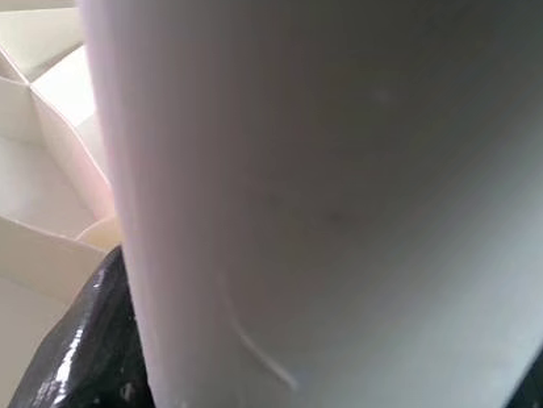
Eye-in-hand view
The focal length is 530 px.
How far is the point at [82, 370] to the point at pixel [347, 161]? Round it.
Between the point at [82, 370] and the point at pixel [347, 161], the distance is 0.04 meters.

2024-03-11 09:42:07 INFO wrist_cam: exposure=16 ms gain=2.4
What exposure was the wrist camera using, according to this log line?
16 ms

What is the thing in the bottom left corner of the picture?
It's something shiny and black, probably part of the gripper holding the camera.

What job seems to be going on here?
It's hard to be sure, but the gripper may be picking up or holding something smooth and pale.

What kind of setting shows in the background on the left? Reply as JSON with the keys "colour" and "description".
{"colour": "off-white", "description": "thin walls that meet and divide the space into open compartments"}

